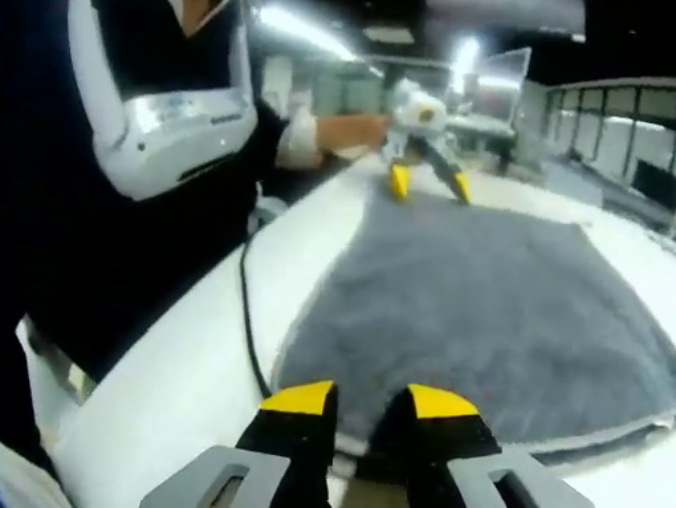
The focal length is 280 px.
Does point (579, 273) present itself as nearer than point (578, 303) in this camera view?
No

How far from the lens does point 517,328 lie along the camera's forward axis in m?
0.17

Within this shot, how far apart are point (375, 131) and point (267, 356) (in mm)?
418

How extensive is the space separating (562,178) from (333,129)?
231.5 centimetres

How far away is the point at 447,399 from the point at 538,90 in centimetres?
642.9

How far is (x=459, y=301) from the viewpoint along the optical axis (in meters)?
0.19

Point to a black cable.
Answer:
[244, 312]

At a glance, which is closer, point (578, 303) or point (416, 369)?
point (416, 369)

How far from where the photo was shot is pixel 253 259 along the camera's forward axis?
9.83 inches

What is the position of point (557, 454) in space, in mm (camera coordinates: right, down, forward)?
(111, 105, 83)

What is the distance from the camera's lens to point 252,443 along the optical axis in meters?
0.07

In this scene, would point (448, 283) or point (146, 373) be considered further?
point (448, 283)

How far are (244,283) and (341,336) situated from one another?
9.7 centimetres

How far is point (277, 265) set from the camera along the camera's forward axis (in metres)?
0.24

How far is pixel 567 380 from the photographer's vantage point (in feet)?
0.40

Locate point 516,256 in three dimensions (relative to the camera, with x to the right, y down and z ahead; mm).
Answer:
(182, 2, 247)

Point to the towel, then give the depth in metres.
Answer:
[489,312], 0.181 metres

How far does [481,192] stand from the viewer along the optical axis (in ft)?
1.60

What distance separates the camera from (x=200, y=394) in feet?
0.42
